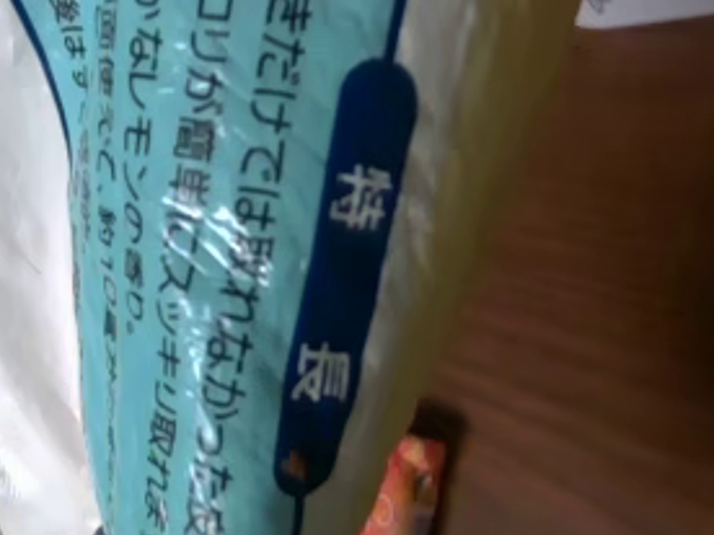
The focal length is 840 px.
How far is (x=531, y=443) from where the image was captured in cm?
34.2

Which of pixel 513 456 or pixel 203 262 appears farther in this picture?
pixel 513 456

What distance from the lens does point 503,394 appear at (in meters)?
0.353

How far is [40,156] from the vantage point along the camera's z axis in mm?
111

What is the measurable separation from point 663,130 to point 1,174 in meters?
0.294

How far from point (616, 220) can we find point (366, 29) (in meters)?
0.304

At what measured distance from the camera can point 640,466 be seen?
1.056 ft

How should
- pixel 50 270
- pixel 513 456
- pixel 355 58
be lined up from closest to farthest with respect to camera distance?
pixel 355 58
pixel 50 270
pixel 513 456

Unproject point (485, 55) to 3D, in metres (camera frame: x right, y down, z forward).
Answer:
(0.009, -0.016, 0.067)

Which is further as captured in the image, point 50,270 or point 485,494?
point 485,494

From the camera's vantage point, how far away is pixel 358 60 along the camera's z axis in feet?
0.210

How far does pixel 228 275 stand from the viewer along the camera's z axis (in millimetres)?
64

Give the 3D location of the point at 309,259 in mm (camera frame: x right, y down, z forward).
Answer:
(-4, -1, 64)

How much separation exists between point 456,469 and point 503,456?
0.020 meters

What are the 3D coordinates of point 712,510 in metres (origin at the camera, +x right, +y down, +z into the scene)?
(0.115, 0.081, 0.308)

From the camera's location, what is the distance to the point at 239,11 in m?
0.064

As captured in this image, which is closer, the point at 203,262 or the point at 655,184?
the point at 203,262

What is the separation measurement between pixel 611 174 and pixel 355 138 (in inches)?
12.25

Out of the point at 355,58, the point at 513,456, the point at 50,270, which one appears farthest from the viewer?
the point at 513,456

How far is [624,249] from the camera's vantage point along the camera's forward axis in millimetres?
347

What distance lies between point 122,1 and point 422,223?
0.100ft

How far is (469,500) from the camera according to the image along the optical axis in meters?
0.346
